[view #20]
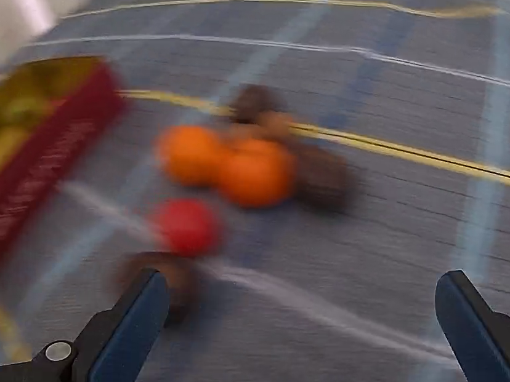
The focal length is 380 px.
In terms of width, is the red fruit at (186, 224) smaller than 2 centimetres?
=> no
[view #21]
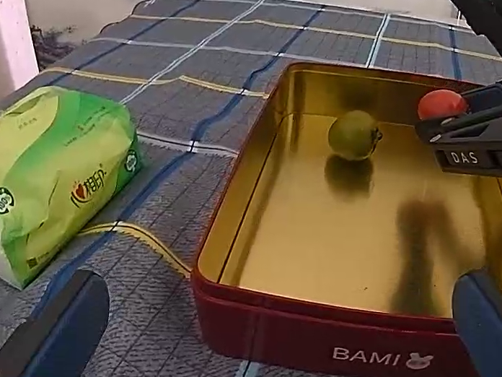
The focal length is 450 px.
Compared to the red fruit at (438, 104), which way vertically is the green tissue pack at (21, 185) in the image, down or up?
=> down
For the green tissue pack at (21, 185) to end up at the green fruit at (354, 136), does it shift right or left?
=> right
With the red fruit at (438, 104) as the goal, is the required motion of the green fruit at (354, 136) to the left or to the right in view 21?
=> right
